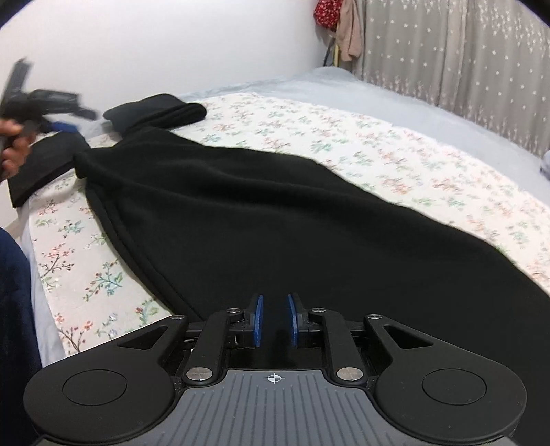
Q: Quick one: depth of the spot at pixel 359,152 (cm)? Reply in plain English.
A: Looking through the camera, the spot at pixel 359,152 is about 42.7 cm away.
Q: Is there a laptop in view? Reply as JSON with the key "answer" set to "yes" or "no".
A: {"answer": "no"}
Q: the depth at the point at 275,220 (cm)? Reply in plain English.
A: The point at 275,220 lies at roughly 26.5 cm from the camera.
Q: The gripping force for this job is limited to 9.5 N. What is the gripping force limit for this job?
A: The gripping force limit is 9.5 N.
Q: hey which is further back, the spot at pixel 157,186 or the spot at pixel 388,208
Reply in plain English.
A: In this photo, of the spot at pixel 157,186 and the spot at pixel 388,208, the more distant one is the spot at pixel 157,186.
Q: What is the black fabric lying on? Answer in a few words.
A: A white floral-patterned sheet
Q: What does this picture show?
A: A large piece of black fabric or clothing is spread over a floral-patterned sheet, with a black gripper in the foreground and part of a hand at the left edge.
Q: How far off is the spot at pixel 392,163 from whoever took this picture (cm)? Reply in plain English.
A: The range from the camera to the spot at pixel 392,163 is 40.2 cm.
